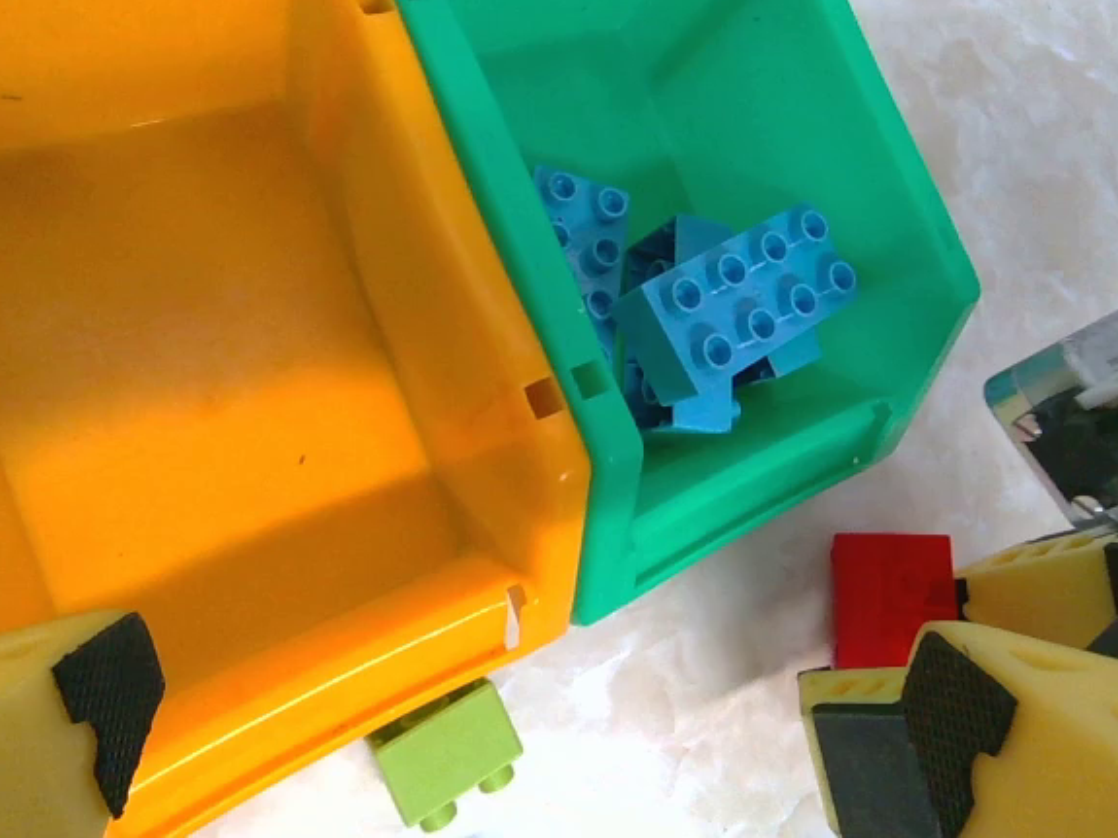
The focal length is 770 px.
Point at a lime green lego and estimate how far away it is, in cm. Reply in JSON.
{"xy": [448, 751], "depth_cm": 17.7}
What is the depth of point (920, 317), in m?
0.205
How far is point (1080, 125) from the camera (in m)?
0.351
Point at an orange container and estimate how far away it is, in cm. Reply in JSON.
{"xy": [467, 294], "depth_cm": 15.2}
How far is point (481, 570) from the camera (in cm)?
18.7
